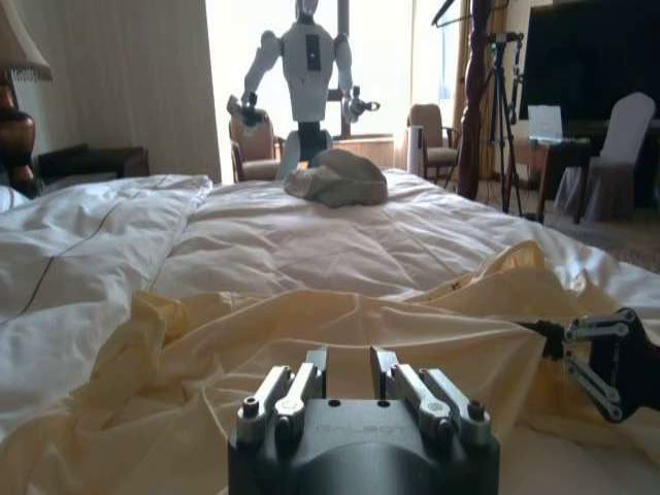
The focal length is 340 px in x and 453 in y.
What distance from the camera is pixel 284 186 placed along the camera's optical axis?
60.74 inches

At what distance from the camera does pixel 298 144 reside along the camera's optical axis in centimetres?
188.6

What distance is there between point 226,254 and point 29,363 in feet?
1.355

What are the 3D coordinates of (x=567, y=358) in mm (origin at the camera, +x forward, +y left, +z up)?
(396, -277, -97)

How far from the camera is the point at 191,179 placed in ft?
4.895

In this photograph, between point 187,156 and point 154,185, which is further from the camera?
point 187,156

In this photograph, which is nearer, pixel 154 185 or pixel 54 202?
pixel 54 202

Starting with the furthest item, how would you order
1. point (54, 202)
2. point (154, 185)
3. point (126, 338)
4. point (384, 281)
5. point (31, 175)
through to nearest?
point (31, 175), point (154, 185), point (54, 202), point (384, 281), point (126, 338)

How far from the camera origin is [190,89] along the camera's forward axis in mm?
3110

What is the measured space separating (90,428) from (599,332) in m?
0.592

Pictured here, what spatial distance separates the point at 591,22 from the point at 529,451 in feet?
15.114

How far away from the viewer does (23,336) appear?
46.6cm

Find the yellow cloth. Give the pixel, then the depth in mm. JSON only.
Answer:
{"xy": [309, 321], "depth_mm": 536}

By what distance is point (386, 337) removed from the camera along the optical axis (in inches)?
19.94

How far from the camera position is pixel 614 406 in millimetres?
342

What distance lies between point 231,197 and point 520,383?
124.2cm

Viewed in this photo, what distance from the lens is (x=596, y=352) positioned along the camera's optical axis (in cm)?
36.8

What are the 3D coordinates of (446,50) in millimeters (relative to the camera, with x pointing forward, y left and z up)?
(4774, -1585, 2145)
